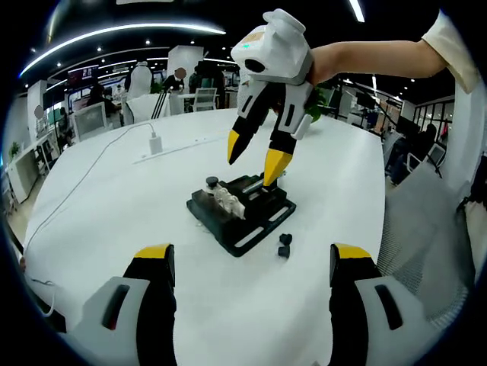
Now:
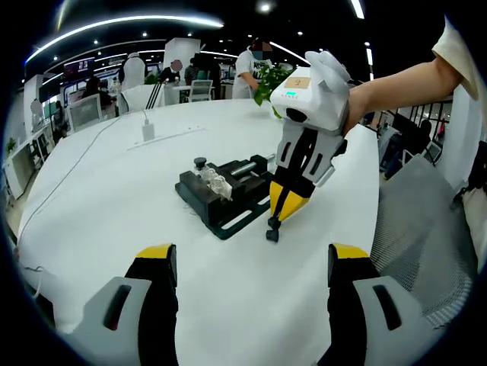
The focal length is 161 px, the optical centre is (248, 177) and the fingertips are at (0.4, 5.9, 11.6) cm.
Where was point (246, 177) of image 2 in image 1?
[256, 193]
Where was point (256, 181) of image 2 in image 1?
[266, 197]
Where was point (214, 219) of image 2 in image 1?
[228, 238]
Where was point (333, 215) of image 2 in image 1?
[341, 224]
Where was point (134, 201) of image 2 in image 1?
[145, 218]
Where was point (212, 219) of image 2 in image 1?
[226, 238]
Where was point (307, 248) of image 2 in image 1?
[315, 261]
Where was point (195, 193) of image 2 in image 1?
[208, 212]
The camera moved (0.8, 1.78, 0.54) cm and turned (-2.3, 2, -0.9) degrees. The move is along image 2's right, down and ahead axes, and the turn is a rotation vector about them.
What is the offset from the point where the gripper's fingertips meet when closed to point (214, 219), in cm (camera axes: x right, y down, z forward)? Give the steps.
In image 1: (228, 238)
Lens distortion: too large to triangulate
Depth by eye ≈ 20.3 cm
Right of the camera ≈ -4.4 cm
Down from the camera ≈ 5.5 cm
Offset = (right, down, depth) - fingertips = (-4.4, 5.5, 20.3) - (0.4, 5.9, 11.6) = (-4.8, -0.4, 8.7) cm
Between the fingers? no
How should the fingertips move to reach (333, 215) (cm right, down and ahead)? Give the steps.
In image 1: (341, 224)
Lens distortion: too large to triangulate
Depth by eye ≈ 24.8 cm
Right of the camera ≈ 14.8 cm
Down from the camera ≈ 6.6 cm
Offset = (right, down, depth) - fingertips = (14.8, 6.6, 24.8) - (0.4, 5.9, 11.6) = (14.4, 0.7, 13.2) cm
Between the fingers? no
